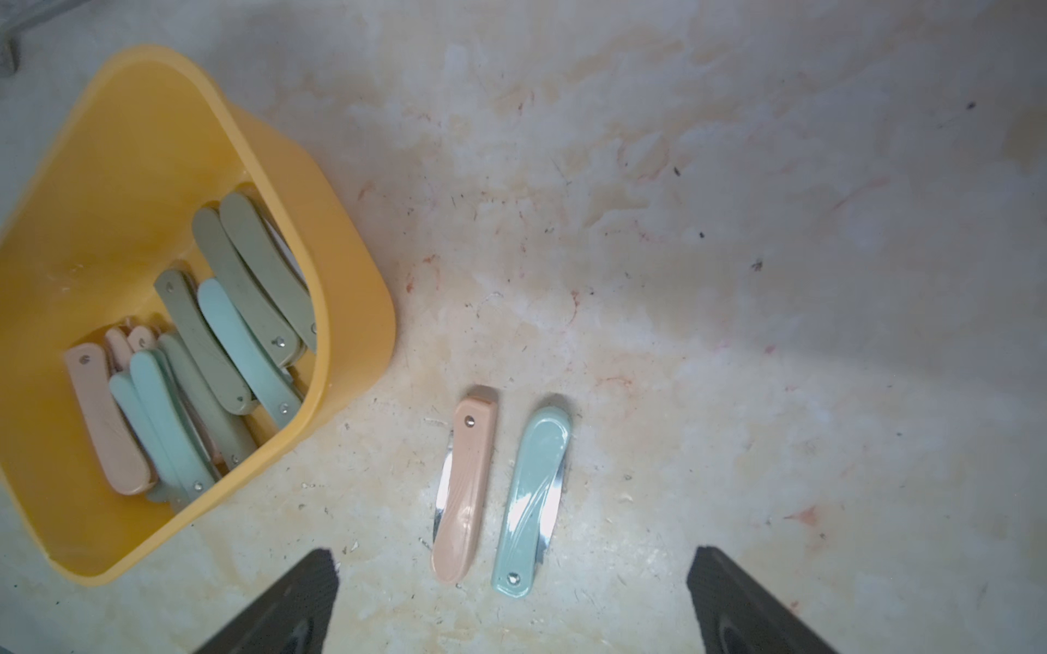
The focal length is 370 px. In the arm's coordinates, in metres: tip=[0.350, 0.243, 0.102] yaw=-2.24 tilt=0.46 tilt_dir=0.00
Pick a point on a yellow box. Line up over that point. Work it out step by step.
Yellow box: at (158, 146)
Spot straight below the gripper: (569, 441)
Error right in the picture ≈ -0.193 m
Error up in the picture ≈ 0.128 m
Picture right, in the arm's axes = (cos(yaw), sin(yaw)) = (cos(-2.24), sin(-2.24)) = (-0.620, -0.784)
Picture up, in the arm's axes = (-sin(yaw), cos(yaw)) = (0.784, -0.620)
Move = error right · picture right + error up · picture up = -0.193 · (-0.620, -0.784) + 0.128 · (0.784, -0.620) = (0.220, 0.072) m
Target = tip + move = (0.350, 0.243) + (0.220, 0.072) = (0.570, 0.315) m
Distance to move = √(0.220² + 0.072²) = 0.231 m
Lined up before the move (within 0.02 m)? 0.231 ≥ 0.02, so no
